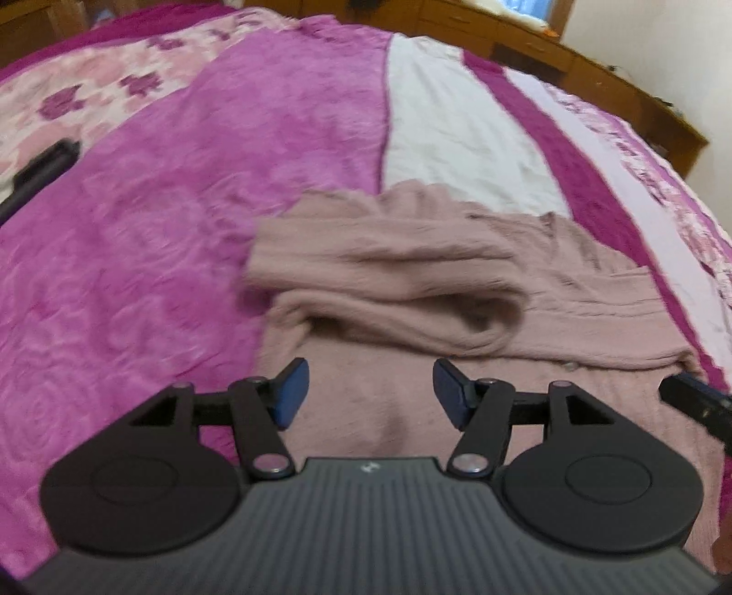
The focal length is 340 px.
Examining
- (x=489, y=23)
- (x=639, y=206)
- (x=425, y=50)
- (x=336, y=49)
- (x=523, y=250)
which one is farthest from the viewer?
(x=489, y=23)

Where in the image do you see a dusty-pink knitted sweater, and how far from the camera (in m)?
[411,274], 0.229 m

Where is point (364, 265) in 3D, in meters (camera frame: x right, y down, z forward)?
(-0.005, -0.012, 0.235)

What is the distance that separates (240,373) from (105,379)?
9.5cm

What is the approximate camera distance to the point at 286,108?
17.83 inches

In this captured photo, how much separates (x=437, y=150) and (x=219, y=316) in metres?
0.38

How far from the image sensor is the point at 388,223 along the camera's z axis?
0.849 feet

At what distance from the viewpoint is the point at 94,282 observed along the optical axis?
19.9 centimetres

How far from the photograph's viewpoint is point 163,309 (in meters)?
0.20

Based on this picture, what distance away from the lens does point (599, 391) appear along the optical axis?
0.741 feet

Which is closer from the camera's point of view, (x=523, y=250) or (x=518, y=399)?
(x=518, y=399)

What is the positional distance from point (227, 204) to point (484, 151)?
1.306ft

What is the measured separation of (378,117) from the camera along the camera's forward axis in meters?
0.49

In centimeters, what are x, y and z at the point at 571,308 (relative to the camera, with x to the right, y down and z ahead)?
(19.5, 2.5, 28.9)

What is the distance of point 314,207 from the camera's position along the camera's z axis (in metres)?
0.29

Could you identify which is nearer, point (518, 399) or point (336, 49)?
point (518, 399)

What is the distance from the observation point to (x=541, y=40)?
1.73m

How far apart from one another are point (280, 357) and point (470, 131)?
20.25 inches
